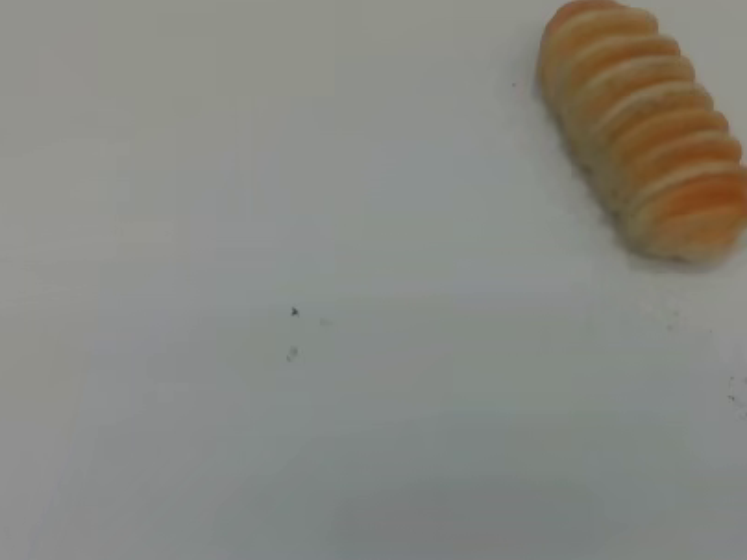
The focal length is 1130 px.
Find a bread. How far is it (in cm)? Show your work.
Pixel: (657, 152)
Edges: (585, 167), (705, 92)
Size in pixels = sqrt((705 - 585)**2 + (167 - 92)**2) = 142 px
Physical size ~ 6.1 cm
Depth = focal length * physical size / size in pixels = 1130 * 6.1 / 142 = 48.5 cm
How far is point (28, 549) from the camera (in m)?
0.463
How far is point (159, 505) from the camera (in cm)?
46.9
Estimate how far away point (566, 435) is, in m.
0.477
